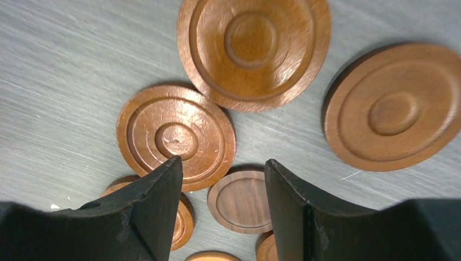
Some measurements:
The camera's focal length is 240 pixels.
Estimate the straight-line distance from the gripper tips to the brown coaster near (x=253, y=43).

91 millimetres.

